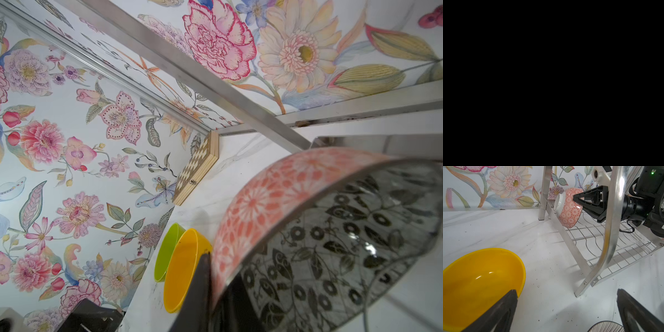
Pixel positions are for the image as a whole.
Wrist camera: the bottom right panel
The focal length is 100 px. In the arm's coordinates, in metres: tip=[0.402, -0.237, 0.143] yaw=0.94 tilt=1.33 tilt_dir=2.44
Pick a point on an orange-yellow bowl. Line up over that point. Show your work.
Orange-yellow bowl: at (473, 287)
Spot straight below the gripper: (545, 329)
Gap right in the image ≈ -0.130 m
Gap up in the image ≈ 0.045 m
Image right, in the arm's axes = (cos(yaw), sin(yaw)) = (cos(0.94), sin(0.94)) = (0.590, 0.808)
Image up, in the arm's axes = (-sin(yaw), cos(yaw)) = (-0.808, 0.590)
Move = gap right × image right + gap up × image up = -0.130 × (0.590, 0.808) + 0.045 × (-0.808, 0.590) = (-0.113, -0.078) m
New position = tip + move = (0.402, -0.237) + (-0.113, -0.078) = (0.289, -0.315) m
Distance to move = √((-0.113)² + (-0.078)²) = 0.137 m
Lined up before the move (within 0.02 m)? 0.137 ≥ 0.02, so no
